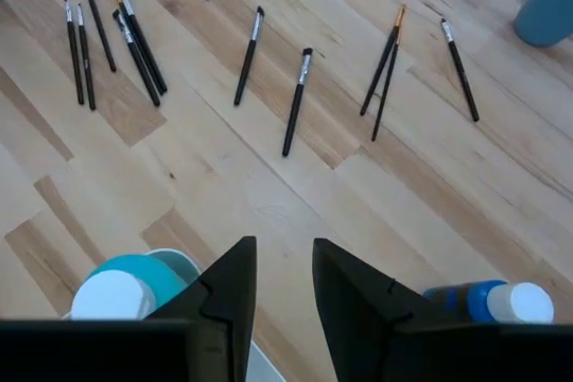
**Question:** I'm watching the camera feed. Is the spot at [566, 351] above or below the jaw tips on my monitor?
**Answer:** Below

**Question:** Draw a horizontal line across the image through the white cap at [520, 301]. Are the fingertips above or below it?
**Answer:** Above

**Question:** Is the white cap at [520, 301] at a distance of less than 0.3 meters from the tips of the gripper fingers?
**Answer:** Yes

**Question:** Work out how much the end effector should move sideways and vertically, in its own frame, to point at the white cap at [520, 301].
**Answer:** Right 0.152 meters; down 0.079 meters

